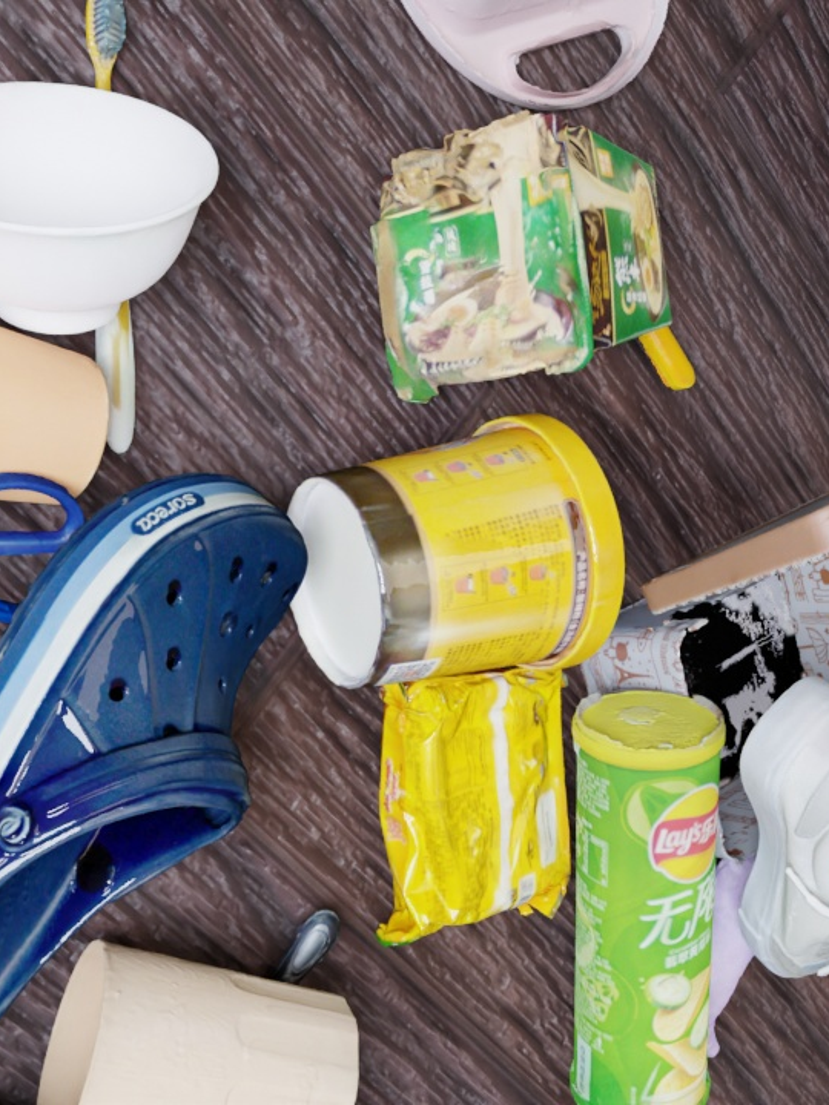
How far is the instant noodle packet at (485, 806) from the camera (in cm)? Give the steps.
Edges: (473, 674), (473, 923)
Actual size ~ 11.9 cm
Size in the image = 923 - 674 = 249 px
Focal length ~ 1410 px
Depth = focal length * actual size / size in the image = 1410 * 11.9 / 249 = 67.4 cm
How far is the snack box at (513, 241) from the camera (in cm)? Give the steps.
Edges: (373, 257), (663, 257)
Actual size ~ 13.7 cm
Size in the image = 663 - 373 = 290 px
Depth = focal length * actual size / size in the image = 1410 * 13.7 / 290 = 66.6 cm
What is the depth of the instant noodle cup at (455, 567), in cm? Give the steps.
Edges: (289, 516), (620, 519)
Actual size ~ 14.7 cm
Size in the image = sqrt((620 - 289)**2 + (519 - 516)**2) = 331 px
Depth = focal length * actual size / size in the image = 1410 * 14.7 / 331 = 62.6 cm
